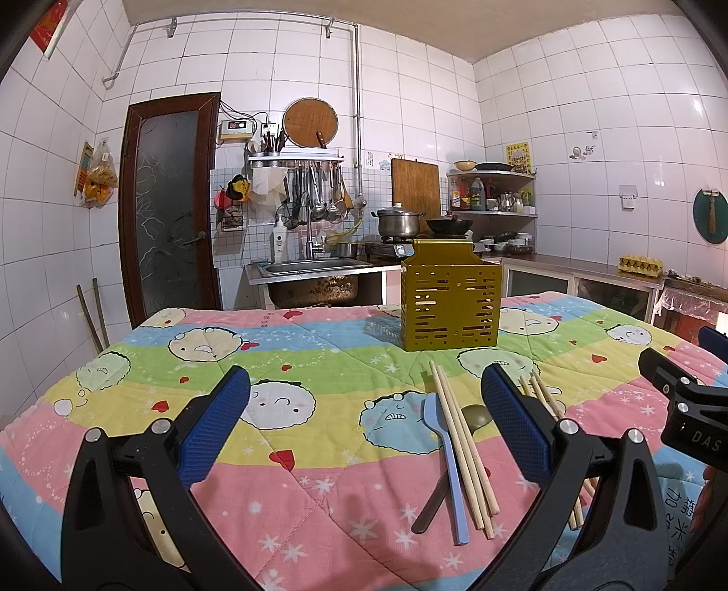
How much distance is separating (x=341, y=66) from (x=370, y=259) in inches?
57.85

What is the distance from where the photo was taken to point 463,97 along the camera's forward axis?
2.080m

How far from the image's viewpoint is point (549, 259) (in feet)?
5.373

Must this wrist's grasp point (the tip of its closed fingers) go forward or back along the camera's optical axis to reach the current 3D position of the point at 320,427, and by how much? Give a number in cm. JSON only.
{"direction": "forward", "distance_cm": 11.5}

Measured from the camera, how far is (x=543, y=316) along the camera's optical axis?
49.0 centimetres

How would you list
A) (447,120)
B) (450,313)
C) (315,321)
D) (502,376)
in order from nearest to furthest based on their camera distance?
1. (502,376)
2. (450,313)
3. (315,321)
4. (447,120)

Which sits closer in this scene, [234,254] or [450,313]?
[450,313]

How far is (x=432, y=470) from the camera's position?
0.184 metres

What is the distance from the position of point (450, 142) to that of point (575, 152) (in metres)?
1.071

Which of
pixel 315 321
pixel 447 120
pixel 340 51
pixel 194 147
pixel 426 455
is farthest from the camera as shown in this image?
pixel 447 120

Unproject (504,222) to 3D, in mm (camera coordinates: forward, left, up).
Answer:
(2233, -1250, 597)

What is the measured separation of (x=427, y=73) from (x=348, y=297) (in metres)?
2.080

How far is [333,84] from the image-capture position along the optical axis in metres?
1.580

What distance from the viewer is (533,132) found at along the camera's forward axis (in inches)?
69.04

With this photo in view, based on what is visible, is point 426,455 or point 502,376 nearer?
point 502,376

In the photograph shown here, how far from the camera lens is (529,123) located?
1757mm

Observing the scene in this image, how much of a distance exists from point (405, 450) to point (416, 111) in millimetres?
2329

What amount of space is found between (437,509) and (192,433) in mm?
169

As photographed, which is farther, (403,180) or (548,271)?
(403,180)

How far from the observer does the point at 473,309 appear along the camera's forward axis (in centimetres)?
40.3

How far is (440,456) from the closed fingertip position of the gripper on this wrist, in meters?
0.140

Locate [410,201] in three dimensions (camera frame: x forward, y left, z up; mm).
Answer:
(1974, -340, 645)

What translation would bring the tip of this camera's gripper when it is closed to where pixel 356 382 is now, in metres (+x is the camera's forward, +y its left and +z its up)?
(0.198, 0.009, -0.078)

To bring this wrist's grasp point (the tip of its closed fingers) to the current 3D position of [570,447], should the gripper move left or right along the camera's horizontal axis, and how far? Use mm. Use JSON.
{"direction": "right", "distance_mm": 56}

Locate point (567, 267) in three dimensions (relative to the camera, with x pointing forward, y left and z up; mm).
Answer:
(1296, -1158, 126)

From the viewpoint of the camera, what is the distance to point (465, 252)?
46.2 cm

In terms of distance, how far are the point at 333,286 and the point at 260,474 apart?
1150 millimetres
